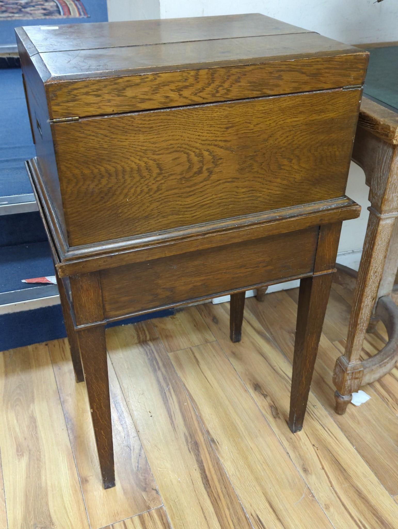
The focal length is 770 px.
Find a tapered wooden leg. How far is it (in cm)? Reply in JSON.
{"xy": [94, 365], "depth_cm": 139.2}
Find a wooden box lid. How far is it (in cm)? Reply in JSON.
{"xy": [182, 61], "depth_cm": 118.0}
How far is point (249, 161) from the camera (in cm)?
127.2
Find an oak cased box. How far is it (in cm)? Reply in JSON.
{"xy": [185, 120], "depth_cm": 119.0}
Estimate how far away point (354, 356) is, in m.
1.696
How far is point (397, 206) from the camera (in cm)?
148.0
